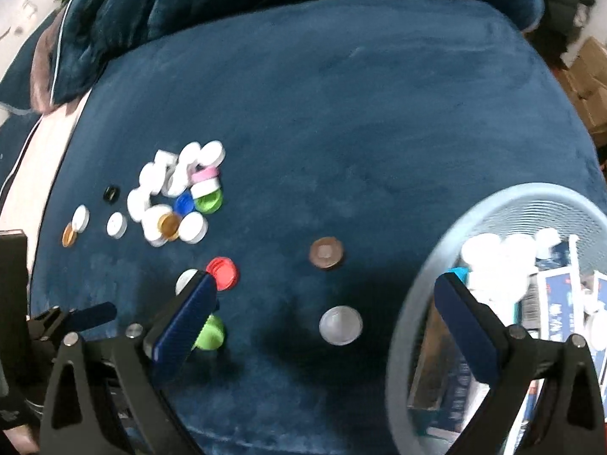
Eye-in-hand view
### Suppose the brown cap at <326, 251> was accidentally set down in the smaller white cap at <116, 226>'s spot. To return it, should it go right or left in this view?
right

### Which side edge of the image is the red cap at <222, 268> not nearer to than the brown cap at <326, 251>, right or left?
right

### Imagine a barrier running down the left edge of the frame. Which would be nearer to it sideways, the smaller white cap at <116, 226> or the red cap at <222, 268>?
the smaller white cap

